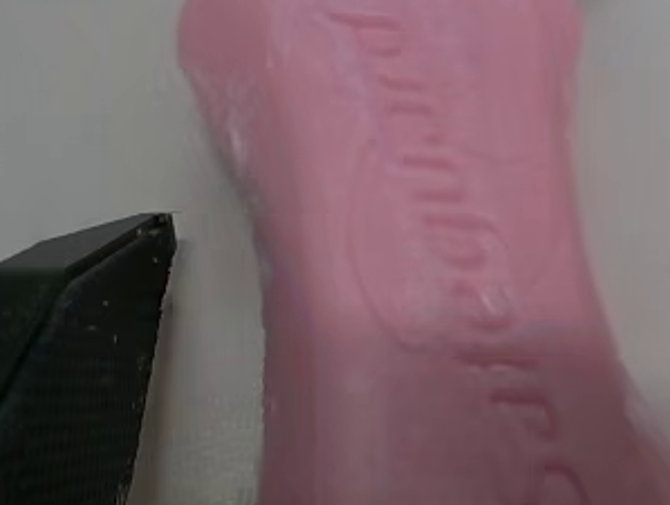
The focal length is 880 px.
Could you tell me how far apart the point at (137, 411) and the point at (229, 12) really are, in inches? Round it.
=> 2 inches
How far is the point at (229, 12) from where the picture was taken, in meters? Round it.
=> 0.10 meters
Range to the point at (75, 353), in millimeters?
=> 75 millimeters
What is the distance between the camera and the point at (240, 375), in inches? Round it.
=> 4 inches
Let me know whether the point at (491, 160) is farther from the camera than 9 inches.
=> nope
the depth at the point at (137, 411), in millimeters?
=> 95 millimeters
